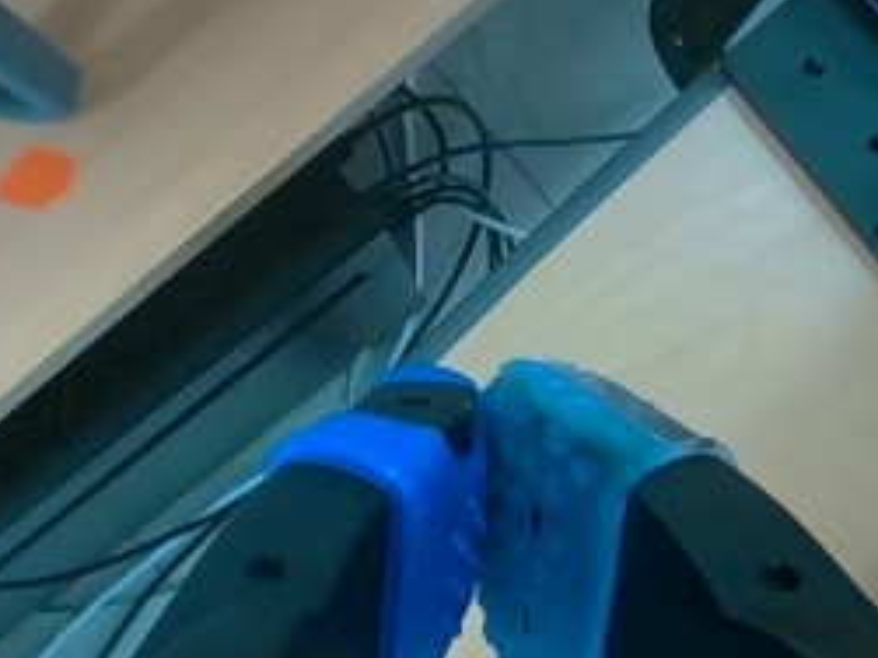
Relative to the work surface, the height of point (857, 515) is zero centimetres.
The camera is forty-three centimetres above the work surface.
